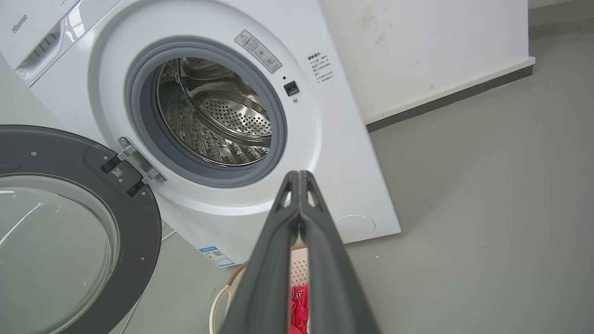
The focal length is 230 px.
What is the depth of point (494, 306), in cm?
42.7
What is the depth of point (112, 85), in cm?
45.5
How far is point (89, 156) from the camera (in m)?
0.467
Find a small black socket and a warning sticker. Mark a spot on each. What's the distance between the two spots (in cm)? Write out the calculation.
Small black socket: pixel (290, 88), depth: about 42.1 cm
Warning sticker: pixel (257, 45), depth: about 38.3 cm
Offset across the image: about 8.2 cm
Depth offset = 42.1 - 38.3 = 3.8 cm
Total distance = sqrt(offset across the image^2 + depth offset^2) = sqrt(8.2^2 + 3.8^2) = 9.0 cm
